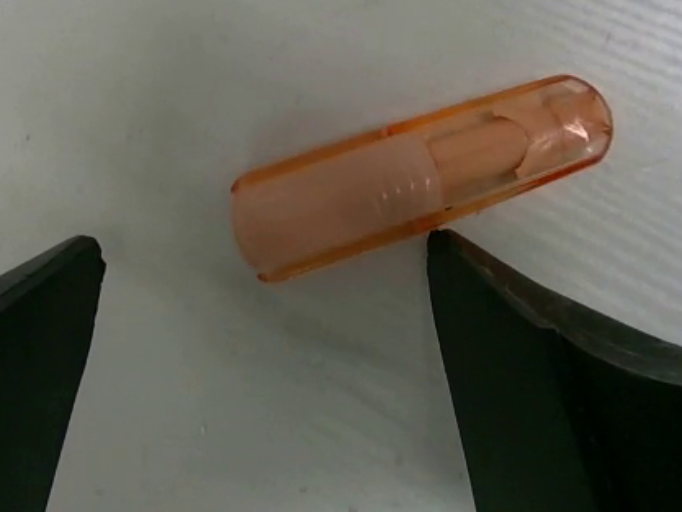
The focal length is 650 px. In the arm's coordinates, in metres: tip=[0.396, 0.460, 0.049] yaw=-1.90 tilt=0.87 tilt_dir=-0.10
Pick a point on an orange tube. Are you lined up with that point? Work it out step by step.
Orange tube: pixel (339, 200)
Spot straight below the gripper: (271, 242)
Offset right in the image ~ 0.018 m
Offset up in the image ~ 0.010 m
Image right, in the arm's axes = (cos(yaw), sin(yaw)) = (cos(-1.90), sin(-1.90)) = (-0.323, -0.946)
Image up, in the arm's axes = (-sin(yaw), cos(yaw)) = (0.946, -0.323)
Move = offset right * image right + offset up * image up = 0.018 * (-0.323, -0.946) + 0.010 * (0.946, -0.323) = (0.004, -0.020) m
Goal = tip + move = (0.396, 0.460) + (0.004, -0.020) = (0.400, 0.440) m
Distance to move = sqrt(0.004**2 + (-0.020)**2) = 0.02040 m
Lined up (within 0.02 m)? 0.02040 >= 0.02, so no
